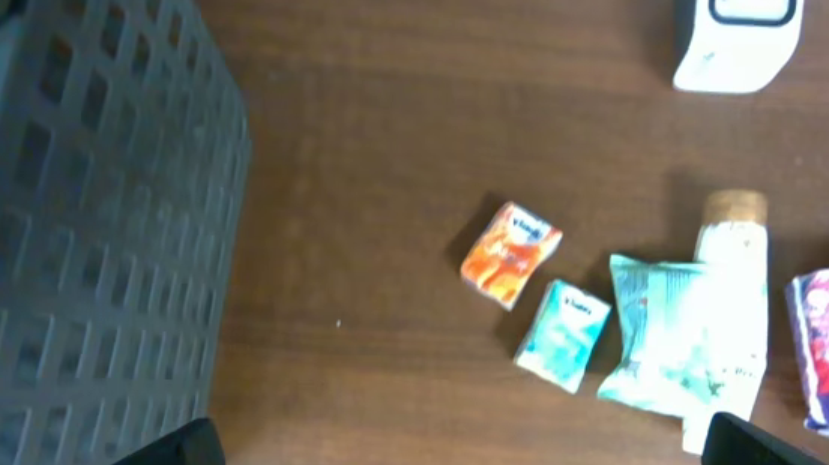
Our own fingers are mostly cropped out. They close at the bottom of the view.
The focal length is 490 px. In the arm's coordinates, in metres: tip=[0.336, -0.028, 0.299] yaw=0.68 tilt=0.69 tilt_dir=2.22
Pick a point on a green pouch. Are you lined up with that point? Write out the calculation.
Green pouch: pixel (657, 348)
Going straight down, the gripper lands at: (455, 401)
Offset right in the image ≈ 0.150 m
Offset up in the image ≈ 0.041 m
Image right, in the arm's axes = (cos(yaw), sin(yaw)) = (cos(0.68), sin(0.68)) = (0.778, 0.629)
Image up, in the arm's axes = (-sin(yaw), cos(yaw)) = (-0.629, 0.778)
Move = offset right × image right + offset up × image up = 0.150 × (0.778, 0.629) + 0.041 × (-0.629, 0.778) = (0.091, 0.126) m
New position = tip + move = (0.336, -0.028) + (0.091, 0.126) = (0.427, 0.098) m
Length of the move = √(0.091² + 0.126²) = 0.155 m
Lined up (within 0.02 m)? 0.155 ≥ 0.02, so no
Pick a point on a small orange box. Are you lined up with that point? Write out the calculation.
Small orange box: pixel (509, 251)
Going straight down, the gripper lands at: (455, 401)
Offset right in the image ≈ 0.042 m
Offset up in the image ≈ 0.119 m
Image right, in the arm's axes = (cos(yaw), sin(yaw)) = (cos(0.68), sin(0.68)) = (0.778, 0.629)
Image up, in the arm's axes = (-sin(yaw), cos(yaw)) = (-0.629, 0.778)
Move = offset right × image right + offset up × image up = 0.042 × (0.778, 0.629) + 0.119 × (-0.629, 0.778) = (-0.042, 0.119) m
New position = tip + move = (0.336, -0.028) + (-0.042, 0.119) = (0.294, 0.091) m
Length of the move = √((-0.042)² + 0.119²) = 0.126 m
Lined up (within 0.02 m)? 0.126 ≥ 0.02, so no
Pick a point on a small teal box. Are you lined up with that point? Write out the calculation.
Small teal box: pixel (563, 336)
Going straight down, the gripper lands at: (455, 401)
Offset right in the image ≈ 0.083 m
Offset up in the image ≈ 0.050 m
Image right, in the arm's axes = (cos(yaw), sin(yaw)) = (cos(0.68), sin(0.68)) = (0.778, 0.629)
Image up, in the arm's axes = (-sin(yaw), cos(yaw)) = (-0.629, 0.778)
Move = offset right × image right + offset up × image up = 0.083 × (0.778, 0.629) + 0.050 × (-0.629, 0.778) = (0.033, 0.091) m
New position = tip + move = (0.336, -0.028) + (0.033, 0.091) = (0.369, 0.063) m
Length of the move = √(0.033² + 0.091²) = 0.097 m
Lined up (within 0.02 m)? 0.097 ≥ 0.02, so no
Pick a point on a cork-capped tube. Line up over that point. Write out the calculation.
Cork-capped tube: pixel (732, 278)
Going straight down, the gripper lands at: (455, 401)
Offset right in the image ≈ 0.215 m
Offset up in the image ≈ 0.096 m
Image right, in the arm's axes = (cos(yaw), sin(yaw)) = (cos(0.68), sin(0.68)) = (0.778, 0.629)
Image up, in the arm's axes = (-sin(yaw), cos(yaw)) = (-0.629, 0.778)
Move = offset right × image right + offset up × image up = 0.215 × (0.778, 0.629) + 0.096 × (-0.629, 0.778) = (0.107, 0.210) m
New position = tip + move = (0.336, -0.028) + (0.107, 0.210) = (0.443, 0.182) m
Length of the move = √(0.107² + 0.210²) = 0.236 m
Lined up to begin with (within 0.02 m)? 0.236 ≥ 0.02, so no
